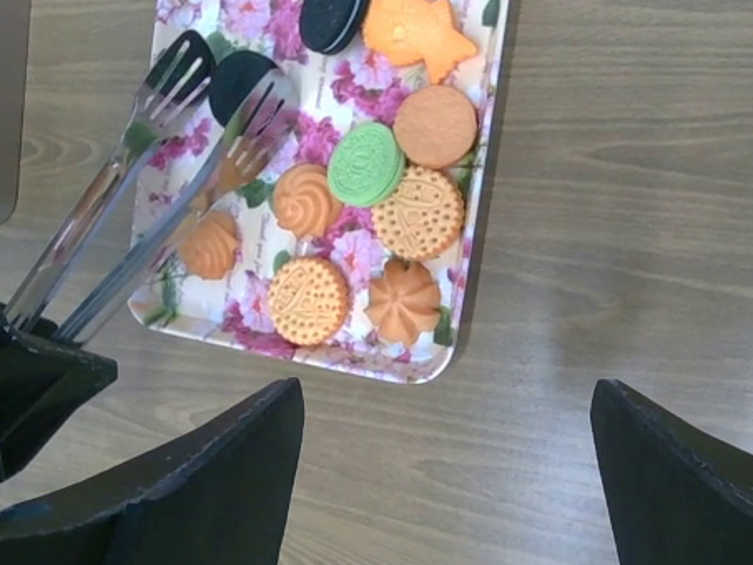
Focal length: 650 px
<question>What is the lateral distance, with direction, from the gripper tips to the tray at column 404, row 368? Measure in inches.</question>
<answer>left 0.8 in</answer>
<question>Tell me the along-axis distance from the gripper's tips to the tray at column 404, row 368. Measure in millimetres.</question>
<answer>roughly 119 mm</answer>
